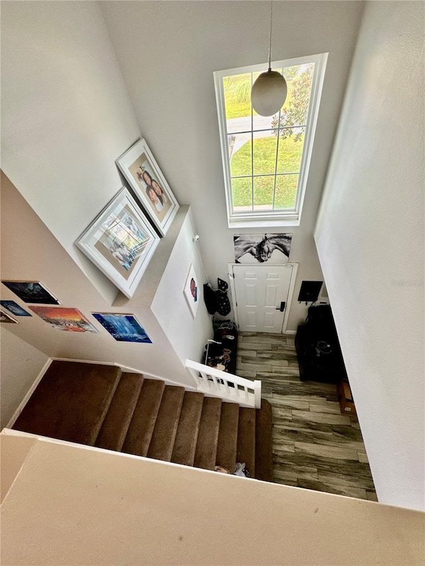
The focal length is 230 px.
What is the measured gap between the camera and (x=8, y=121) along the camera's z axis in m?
0.98

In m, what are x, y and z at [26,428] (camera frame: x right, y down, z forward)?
(-1.70, 1.33, 2.10)

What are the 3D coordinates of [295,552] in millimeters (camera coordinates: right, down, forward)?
(178, 582, 494)

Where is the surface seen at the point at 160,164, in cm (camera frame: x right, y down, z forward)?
(-50, -114, 221)

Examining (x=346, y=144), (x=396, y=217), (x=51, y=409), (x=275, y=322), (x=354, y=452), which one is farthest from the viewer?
(x=275, y=322)

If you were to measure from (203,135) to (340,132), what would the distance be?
108cm

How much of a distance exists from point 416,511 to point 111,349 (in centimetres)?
218

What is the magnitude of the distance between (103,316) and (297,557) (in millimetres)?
1634

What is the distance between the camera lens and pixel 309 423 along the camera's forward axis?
2.90m

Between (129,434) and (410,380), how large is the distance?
2.24 metres

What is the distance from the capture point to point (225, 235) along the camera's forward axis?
2.78m

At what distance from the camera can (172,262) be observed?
200cm

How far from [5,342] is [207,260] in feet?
7.47

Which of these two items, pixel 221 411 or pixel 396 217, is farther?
pixel 221 411

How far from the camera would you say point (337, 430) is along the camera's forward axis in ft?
9.25

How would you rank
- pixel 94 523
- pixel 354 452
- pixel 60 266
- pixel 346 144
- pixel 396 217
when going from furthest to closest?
1. pixel 354 452
2. pixel 346 144
3. pixel 60 266
4. pixel 396 217
5. pixel 94 523

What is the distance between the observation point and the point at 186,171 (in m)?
2.23

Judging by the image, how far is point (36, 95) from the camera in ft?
3.62

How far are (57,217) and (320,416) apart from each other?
3.48 m

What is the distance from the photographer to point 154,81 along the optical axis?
170 cm

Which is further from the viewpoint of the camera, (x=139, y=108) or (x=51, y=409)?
(x=51, y=409)

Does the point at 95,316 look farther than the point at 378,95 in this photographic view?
Yes

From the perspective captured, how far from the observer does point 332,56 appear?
151 centimetres
